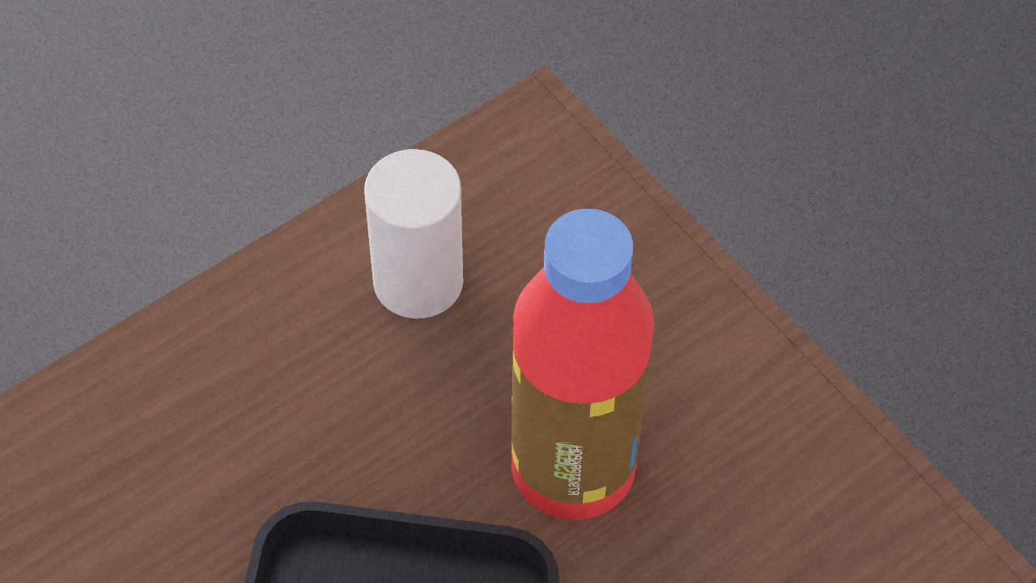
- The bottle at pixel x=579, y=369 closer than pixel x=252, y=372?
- Yes.
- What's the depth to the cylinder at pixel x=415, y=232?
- Approximately 31.7 inches.
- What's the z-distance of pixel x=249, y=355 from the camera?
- Approximately 33.5 inches.
